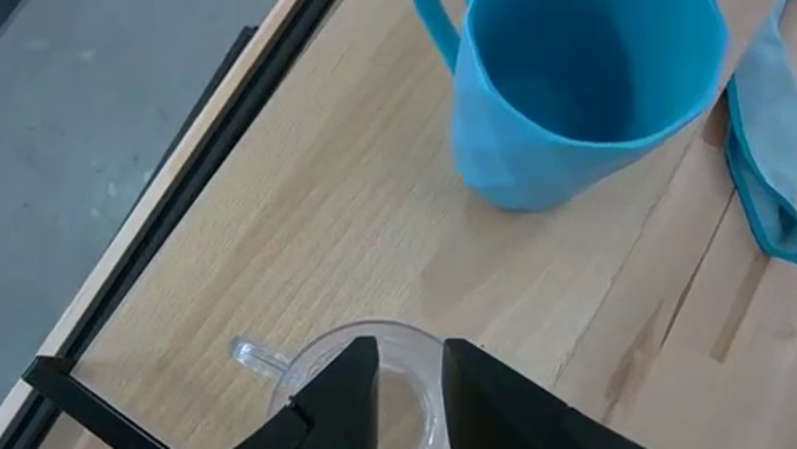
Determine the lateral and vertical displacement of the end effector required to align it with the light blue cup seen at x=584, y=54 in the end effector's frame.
In gripper coordinates, pointing the fingers straight at the light blue cup seen at x=584, y=54 calls for a shift of 8.4cm right and 6.2cm up.
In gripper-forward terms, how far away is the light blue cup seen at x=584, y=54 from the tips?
The light blue cup seen at x=584, y=54: 15.0cm.
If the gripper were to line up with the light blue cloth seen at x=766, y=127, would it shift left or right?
It's right for the light blue cloth seen at x=766, y=127.
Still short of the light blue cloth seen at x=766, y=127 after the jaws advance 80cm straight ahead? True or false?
false
